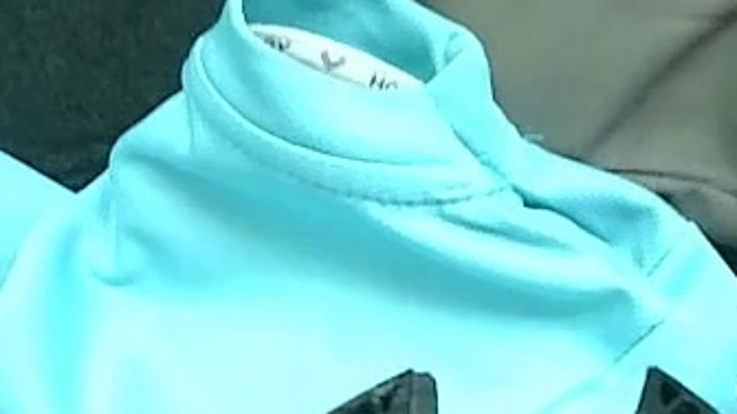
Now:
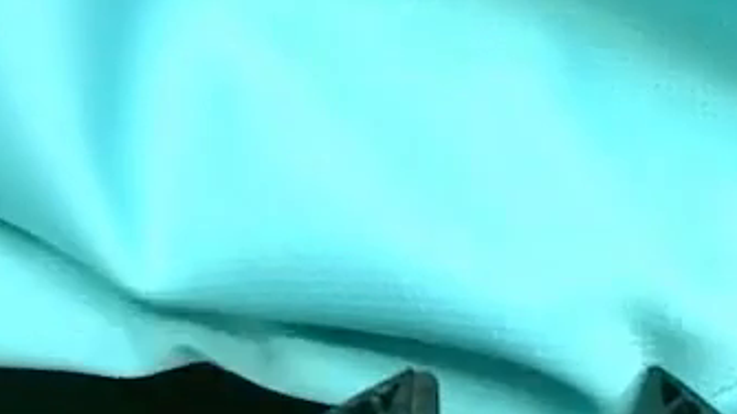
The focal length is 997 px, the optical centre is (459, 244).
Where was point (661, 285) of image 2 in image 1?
out of view
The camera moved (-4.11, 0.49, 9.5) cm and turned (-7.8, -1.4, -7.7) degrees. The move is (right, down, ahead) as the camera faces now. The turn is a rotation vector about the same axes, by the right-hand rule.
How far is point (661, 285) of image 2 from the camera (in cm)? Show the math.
In image 1: out of view, so can't triangulate
Depth ≈ 14.3 cm
